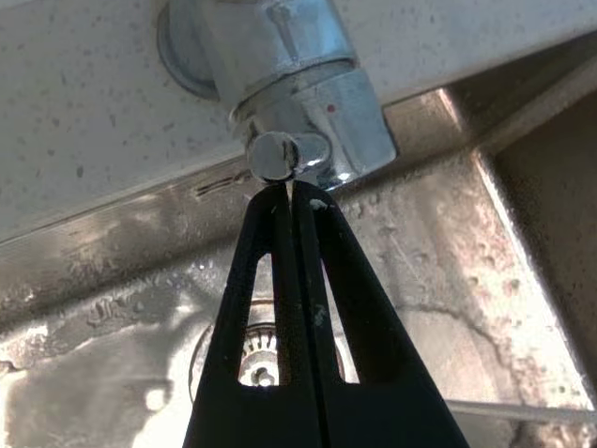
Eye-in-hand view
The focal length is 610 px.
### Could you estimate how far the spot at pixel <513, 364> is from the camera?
49.1 centimeters

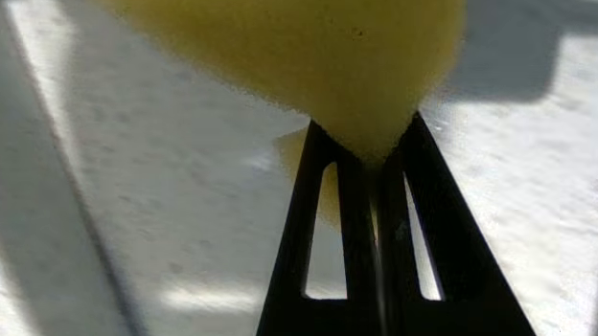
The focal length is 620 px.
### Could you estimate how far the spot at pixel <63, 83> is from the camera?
15.4 centimeters

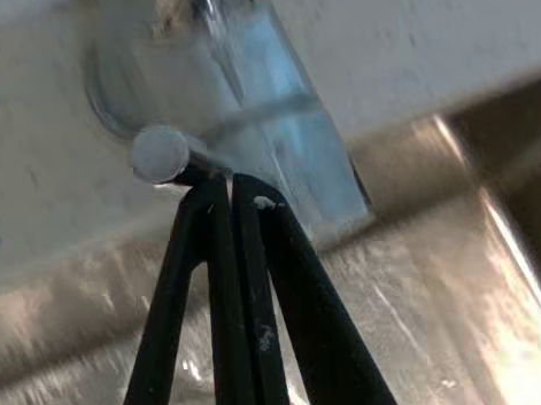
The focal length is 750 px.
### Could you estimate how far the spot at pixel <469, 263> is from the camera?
50.1 centimeters

